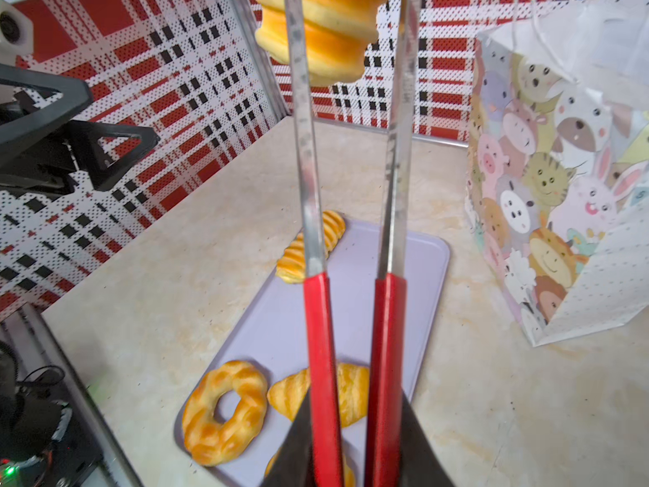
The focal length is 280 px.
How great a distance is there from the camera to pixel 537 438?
0.27 meters

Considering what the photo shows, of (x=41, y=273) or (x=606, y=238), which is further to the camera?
(x=41, y=273)

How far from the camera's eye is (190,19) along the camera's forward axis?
678 millimetres

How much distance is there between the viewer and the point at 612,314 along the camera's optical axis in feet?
0.90

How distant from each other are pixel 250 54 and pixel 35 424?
83.1 cm

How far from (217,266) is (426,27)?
0.59 m

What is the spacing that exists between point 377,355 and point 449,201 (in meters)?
0.50

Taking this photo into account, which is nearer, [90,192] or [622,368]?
[622,368]

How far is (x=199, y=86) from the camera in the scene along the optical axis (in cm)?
73.7

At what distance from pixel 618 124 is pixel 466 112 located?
49.5 centimetres

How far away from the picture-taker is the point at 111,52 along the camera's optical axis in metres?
0.60

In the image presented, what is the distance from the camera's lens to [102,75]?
0.60 meters

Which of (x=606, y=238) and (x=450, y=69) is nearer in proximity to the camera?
(x=606, y=238)

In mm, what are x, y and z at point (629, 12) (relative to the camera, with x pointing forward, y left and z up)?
(218, -273, 194)

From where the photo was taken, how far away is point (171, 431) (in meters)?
0.39

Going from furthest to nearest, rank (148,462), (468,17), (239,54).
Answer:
1. (239,54)
2. (468,17)
3. (148,462)

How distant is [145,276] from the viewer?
58.6 cm

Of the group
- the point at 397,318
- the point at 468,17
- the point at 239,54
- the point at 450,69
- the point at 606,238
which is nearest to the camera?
the point at 397,318

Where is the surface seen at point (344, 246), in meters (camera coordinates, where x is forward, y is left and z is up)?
(0.495, -0.038, -0.004)

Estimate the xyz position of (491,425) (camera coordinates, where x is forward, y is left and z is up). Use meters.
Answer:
(0.288, -0.180, -0.183)

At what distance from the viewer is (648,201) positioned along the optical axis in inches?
6.46

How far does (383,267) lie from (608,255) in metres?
0.26

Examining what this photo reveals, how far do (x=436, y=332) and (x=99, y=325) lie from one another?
0.56 m
